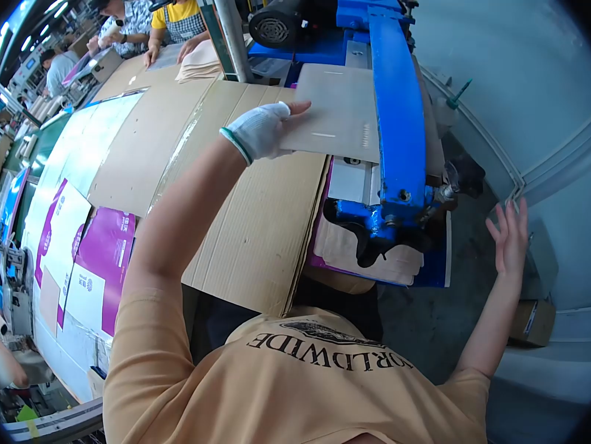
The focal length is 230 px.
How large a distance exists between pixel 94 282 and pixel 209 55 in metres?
0.80

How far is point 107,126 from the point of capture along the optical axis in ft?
1.96

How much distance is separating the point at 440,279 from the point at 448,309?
1122 mm

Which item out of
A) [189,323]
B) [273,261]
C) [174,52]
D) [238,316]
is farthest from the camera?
[174,52]

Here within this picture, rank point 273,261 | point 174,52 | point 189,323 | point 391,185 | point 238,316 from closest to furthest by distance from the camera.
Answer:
point 391,185
point 273,261
point 238,316
point 189,323
point 174,52

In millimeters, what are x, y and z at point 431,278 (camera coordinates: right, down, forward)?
(321, 131, 457)

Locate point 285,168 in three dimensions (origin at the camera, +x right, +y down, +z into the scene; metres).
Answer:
(-0.021, -0.114, 0.478)

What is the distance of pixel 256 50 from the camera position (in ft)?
1.76

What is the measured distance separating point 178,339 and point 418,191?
26.8cm

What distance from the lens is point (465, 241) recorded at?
1.29m

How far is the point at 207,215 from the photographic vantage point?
26.6 centimetres

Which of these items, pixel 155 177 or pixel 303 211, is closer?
pixel 303 211

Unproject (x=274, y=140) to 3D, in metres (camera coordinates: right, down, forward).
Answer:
(-0.027, -0.108, 0.287)

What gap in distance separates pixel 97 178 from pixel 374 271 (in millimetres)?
844

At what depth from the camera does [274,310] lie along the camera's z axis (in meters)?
0.40

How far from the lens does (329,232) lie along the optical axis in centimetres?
43.9

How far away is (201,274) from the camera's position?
426 mm

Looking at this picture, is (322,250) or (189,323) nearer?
(322,250)

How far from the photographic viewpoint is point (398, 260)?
1.372 feet

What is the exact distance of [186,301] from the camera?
25.08 inches

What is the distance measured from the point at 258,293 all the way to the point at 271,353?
9.10 inches

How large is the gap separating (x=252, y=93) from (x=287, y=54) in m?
0.17

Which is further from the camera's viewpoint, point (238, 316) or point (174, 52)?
point (174, 52)
